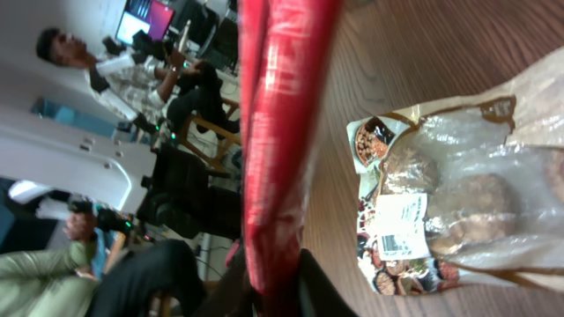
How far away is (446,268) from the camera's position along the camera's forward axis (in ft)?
0.590

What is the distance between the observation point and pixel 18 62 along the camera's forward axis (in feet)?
11.374

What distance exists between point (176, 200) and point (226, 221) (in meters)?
0.076

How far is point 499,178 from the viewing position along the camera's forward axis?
0.174 metres

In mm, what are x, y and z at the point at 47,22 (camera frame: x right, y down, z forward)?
(-2756, -1599, 3359)

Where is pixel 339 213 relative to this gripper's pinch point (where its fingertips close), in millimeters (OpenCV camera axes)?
(62, 24, 202)

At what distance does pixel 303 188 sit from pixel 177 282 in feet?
3.728

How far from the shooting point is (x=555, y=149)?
153 millimetres

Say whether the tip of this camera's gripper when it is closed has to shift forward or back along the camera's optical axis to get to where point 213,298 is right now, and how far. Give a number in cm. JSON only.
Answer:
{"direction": "back", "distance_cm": 3.3}

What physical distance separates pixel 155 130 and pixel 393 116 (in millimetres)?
1725

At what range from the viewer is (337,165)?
1.070ft

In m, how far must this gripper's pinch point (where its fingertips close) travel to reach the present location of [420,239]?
0.136

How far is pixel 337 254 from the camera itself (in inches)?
10.94

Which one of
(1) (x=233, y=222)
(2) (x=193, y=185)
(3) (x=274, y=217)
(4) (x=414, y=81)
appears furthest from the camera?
(1) (x=233, y=222)

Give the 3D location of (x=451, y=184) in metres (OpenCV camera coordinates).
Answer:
(0.118, 0.019, 0.195)

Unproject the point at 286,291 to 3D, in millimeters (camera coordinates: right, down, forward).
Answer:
(2, 35, 74)

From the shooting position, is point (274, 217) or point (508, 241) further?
point (508, 241)

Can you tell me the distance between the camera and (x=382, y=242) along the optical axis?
0.213 meters

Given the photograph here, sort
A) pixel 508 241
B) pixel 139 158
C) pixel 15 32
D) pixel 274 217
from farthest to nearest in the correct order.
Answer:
pixel 15 32 > pixel 139 158 > pixel 508 241 > pixel 274 217

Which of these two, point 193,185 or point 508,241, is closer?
point 508,241

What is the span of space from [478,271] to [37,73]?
15.671ft

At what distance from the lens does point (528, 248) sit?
15.3cm

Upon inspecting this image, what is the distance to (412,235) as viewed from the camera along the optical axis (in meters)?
0.194

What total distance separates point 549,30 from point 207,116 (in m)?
2.037

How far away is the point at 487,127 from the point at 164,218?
30.6 cm

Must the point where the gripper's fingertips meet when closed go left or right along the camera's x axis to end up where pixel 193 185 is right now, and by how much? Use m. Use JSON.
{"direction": "left", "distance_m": 0.097}

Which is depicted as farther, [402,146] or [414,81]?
[414,81]
